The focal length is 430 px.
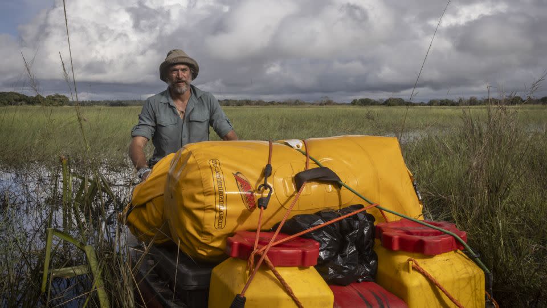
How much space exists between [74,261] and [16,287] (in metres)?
0.37

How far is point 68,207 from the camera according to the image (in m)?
2.21

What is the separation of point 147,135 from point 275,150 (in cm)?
201

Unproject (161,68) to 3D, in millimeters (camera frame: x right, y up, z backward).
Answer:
(-1003, 763, -3867)

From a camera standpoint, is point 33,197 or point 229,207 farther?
point 33,197

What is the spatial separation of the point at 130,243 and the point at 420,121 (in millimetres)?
12547

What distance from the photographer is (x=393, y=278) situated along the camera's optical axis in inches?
70.7

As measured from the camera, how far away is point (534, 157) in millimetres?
4875

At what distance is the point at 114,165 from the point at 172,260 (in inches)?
182

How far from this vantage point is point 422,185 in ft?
13.3

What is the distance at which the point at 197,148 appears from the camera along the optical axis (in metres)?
1.88

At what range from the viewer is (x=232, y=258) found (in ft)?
5.49

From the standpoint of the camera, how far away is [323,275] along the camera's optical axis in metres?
1.79

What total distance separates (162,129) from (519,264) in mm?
2907

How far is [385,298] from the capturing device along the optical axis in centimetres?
173

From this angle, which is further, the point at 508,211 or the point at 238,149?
the point at 508,211

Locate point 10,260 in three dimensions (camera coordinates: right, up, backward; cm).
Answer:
(-146, -59, -239)

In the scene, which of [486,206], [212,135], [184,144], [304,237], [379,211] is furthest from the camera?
[212,135]

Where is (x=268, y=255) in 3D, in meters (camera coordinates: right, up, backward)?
(-0.02, -0.36, -1.54)

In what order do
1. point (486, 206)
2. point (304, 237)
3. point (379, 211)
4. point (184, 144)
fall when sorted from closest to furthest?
point (304, 237)
point (379, 211)
point (486, 206)
point (184, 144)

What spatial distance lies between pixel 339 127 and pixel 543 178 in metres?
8.03

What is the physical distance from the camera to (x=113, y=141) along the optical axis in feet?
25.8

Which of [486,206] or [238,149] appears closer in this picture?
[238,149]
